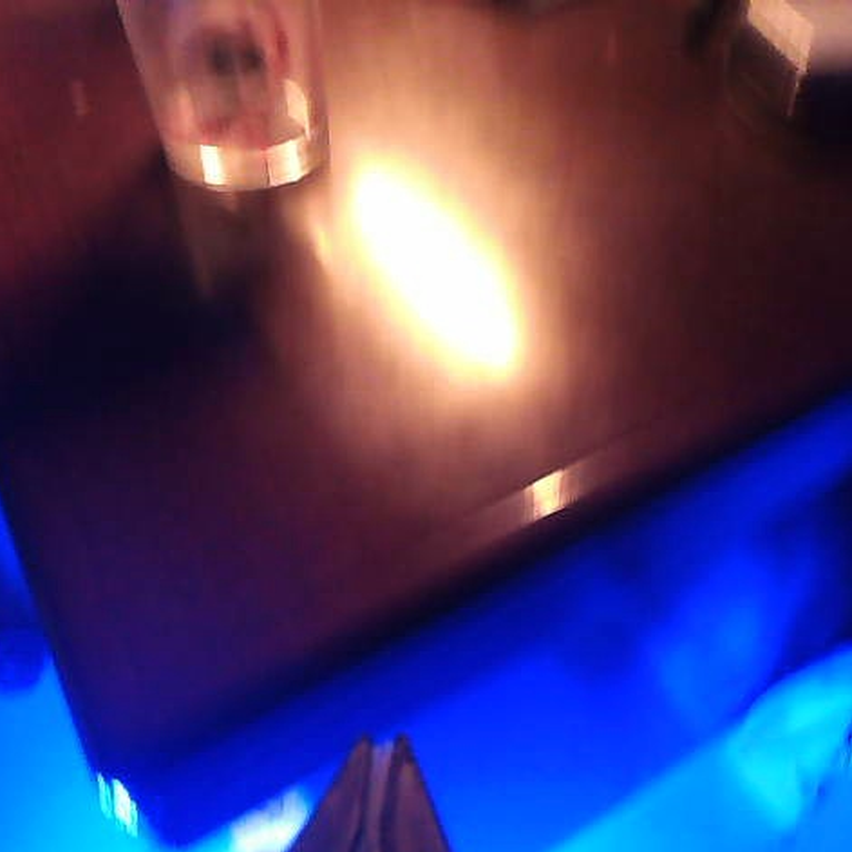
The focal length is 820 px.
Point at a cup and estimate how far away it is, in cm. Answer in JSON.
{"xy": [223, 93], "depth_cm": 32.6}
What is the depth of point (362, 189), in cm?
35.4
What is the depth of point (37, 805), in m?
0.891
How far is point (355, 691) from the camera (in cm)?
21.1
